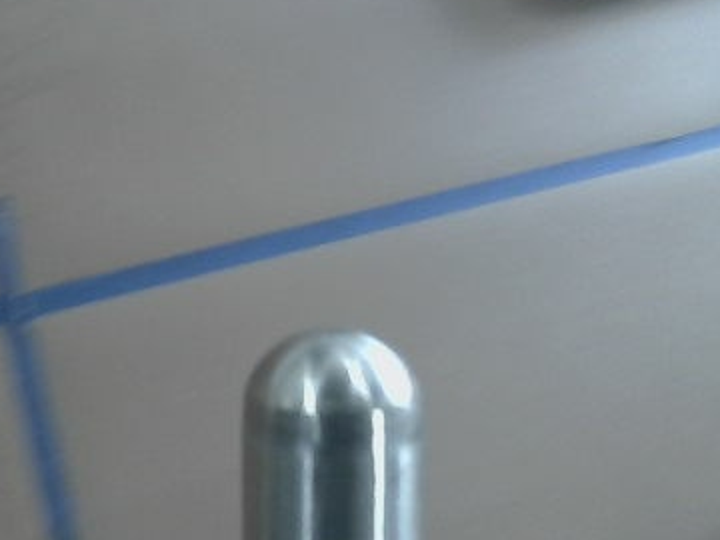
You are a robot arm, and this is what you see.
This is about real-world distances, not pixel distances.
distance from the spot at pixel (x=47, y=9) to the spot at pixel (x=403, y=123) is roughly 14.6 cm
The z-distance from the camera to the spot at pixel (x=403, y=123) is 38.6 cm.
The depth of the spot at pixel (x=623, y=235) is 42.5 cm.
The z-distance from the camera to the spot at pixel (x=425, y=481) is 37.2 cm.
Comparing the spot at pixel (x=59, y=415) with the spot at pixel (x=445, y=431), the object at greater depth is the spot at pixel (x=445, y=431).
